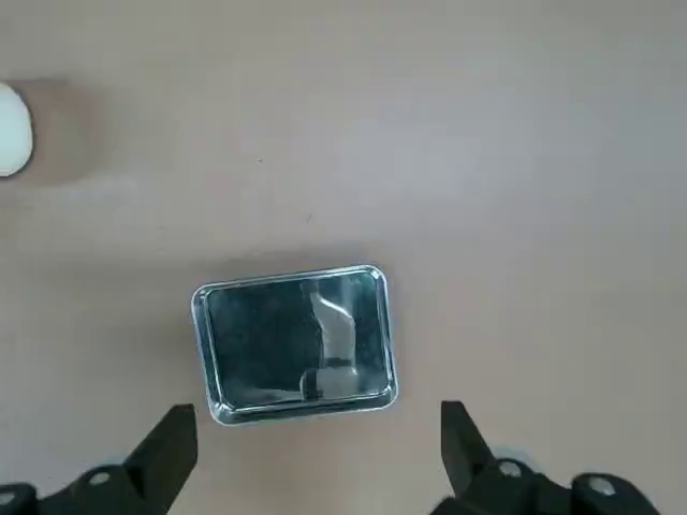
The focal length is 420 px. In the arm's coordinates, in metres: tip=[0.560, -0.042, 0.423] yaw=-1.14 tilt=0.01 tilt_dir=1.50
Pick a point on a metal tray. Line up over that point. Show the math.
Metal tray: at (294, 343)
Where the gripper would land: (343, 266)
Gap right in the image ≈ -0.070 m
Gap up in the image ≈ -0.109 m
Image right, in the arm's axes = (cos(yaw), sin(yaw)) = (cos(-1.14), sin(-1.14)) = (0.418, -0.909)
Image up, in the arm's axes = (-sin(yaw), cos(yaw)) = (0.909, 0.418)
Move = gap right × image right + gap up × image up = -0.070 × (0.418, -0.909) + (-0.109) × (0.909, 0.418) = (-0.128, 0.018) m
Goal = tip + move = (0.560, -0.042) + (-0.128, 0.018) = (0.432, -0.024) m
Length of the move = √((-0.128)² + 0.018²) = 0.129 m
Lined up before the move (within 0.02 m)? 0.129 ≥ 0.02, so no
